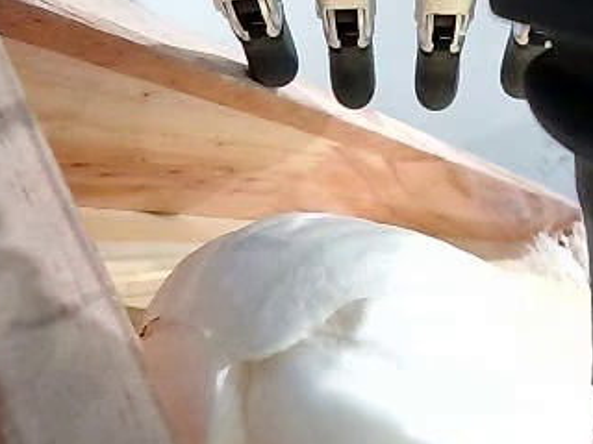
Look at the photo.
> What is the true 3D distance from the spot at (225, 117) to the spot at (139, 226) (m)?
0.041
> Find which of the spot at (225, 117) and the spot at (328, 237) lies farther from the camera.
spot at (225, 117)
> Estimate the camera's range to the spot at (382, 393). [m]
0.096
